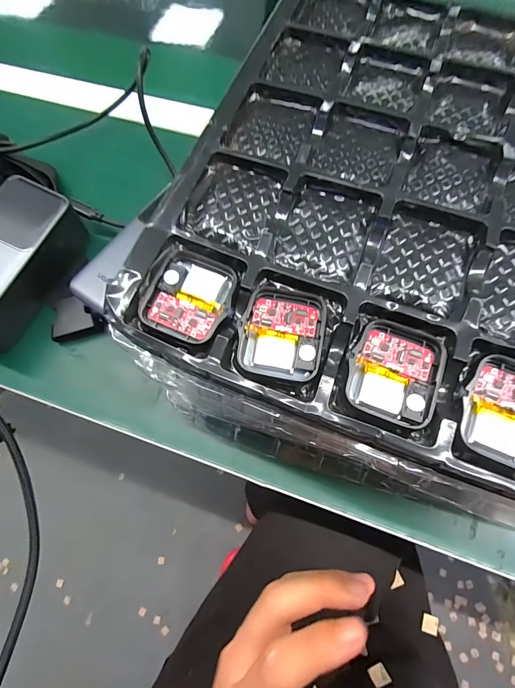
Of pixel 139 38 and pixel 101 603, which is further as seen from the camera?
pixel 139 38

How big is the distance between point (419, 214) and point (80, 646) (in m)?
1.040

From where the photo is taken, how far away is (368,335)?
0.157 metres

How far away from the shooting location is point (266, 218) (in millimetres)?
185

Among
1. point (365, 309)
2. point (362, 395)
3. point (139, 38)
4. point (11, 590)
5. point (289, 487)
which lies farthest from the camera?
point (139, 38)

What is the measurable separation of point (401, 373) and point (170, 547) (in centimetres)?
88.1

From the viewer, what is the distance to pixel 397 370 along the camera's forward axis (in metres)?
0.153

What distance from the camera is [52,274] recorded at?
29.9cm

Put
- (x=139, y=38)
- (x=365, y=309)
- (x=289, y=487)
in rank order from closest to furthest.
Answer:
(x=365, y=309) → (x=289, y=487) → (x=139, y=38)

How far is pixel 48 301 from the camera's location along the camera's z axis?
1.005 feet

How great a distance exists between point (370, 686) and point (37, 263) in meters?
0.457

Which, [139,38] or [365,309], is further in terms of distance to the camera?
[139,38]

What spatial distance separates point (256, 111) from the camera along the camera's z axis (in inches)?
8.05

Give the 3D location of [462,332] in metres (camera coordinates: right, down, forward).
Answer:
(0.090, -0.005, 0.153)

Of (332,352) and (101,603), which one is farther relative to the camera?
(101,603)

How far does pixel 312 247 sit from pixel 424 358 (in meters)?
0.075

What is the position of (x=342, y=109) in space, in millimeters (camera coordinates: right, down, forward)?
(49, -136, 203)

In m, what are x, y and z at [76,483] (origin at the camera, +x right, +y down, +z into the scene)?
(-0.429, 0.331, 0.829)

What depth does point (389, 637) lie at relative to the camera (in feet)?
1.086

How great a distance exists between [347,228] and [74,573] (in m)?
0.985

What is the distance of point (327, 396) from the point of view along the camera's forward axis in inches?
5.78

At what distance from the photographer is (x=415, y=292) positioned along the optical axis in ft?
0.546

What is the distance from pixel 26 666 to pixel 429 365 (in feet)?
3.431
